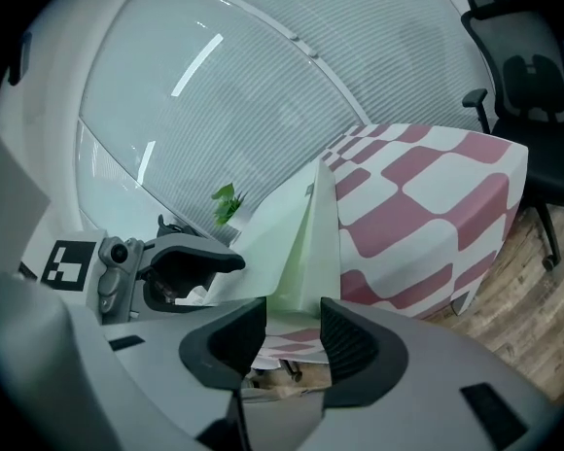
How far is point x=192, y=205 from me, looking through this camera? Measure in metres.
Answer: 0.811
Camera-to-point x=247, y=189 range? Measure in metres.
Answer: 0.740
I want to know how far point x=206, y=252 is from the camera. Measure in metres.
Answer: 0.139
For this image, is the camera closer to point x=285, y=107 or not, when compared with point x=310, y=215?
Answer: No.
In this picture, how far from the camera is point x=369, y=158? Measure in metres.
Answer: 0.256
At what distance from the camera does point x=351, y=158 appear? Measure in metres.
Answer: 0.319
